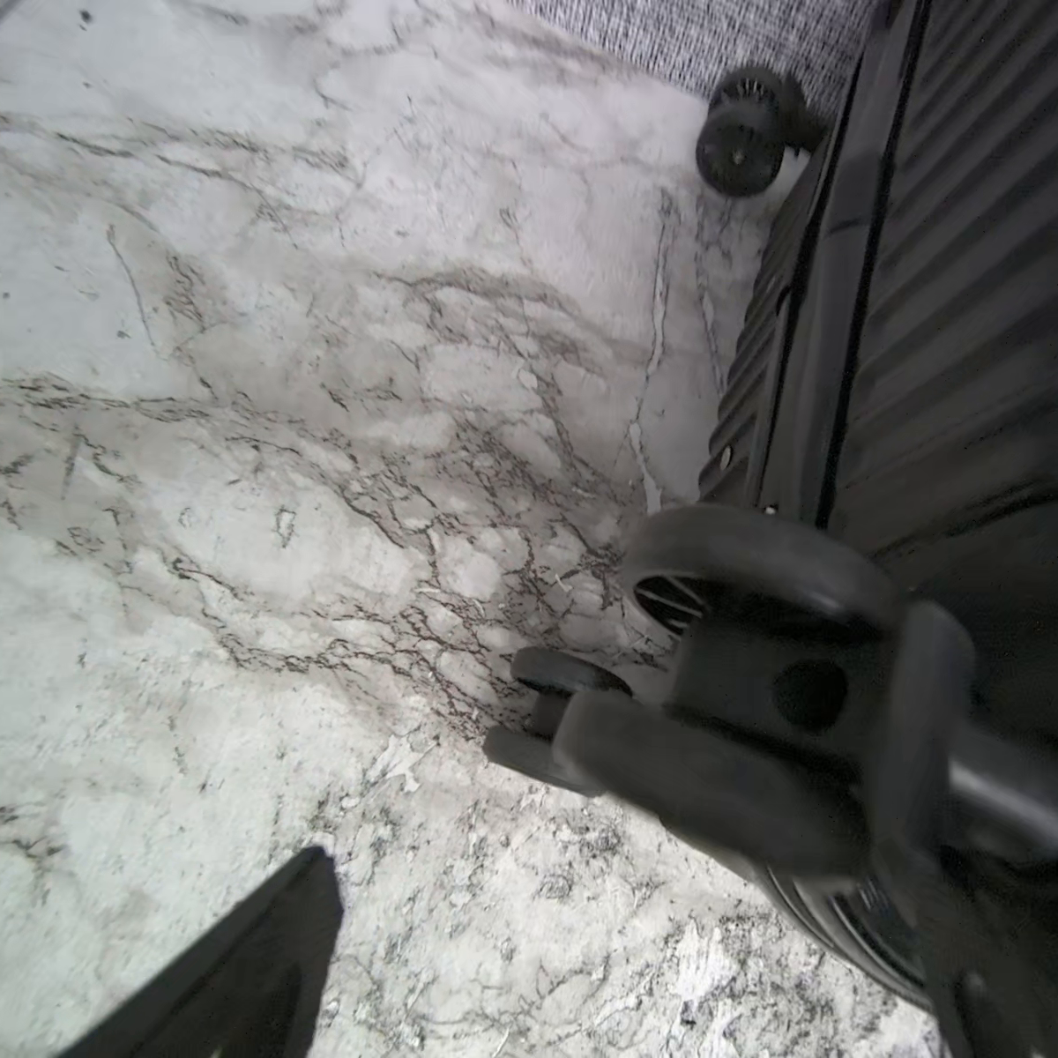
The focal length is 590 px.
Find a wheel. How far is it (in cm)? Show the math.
Pixel: (739, 148)
Endpoints: (697, 140), (782, 157)
Apparent size = √((782 − 697)² + (157 − 140)²) = 87 px
Actual size ≈ 5.0 cm
Depth = focal length × actual size / apparent size = 590 × 5.0 / 87 = 33.9 cm
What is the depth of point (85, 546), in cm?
23.3
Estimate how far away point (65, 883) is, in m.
0.206
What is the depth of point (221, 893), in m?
0.216
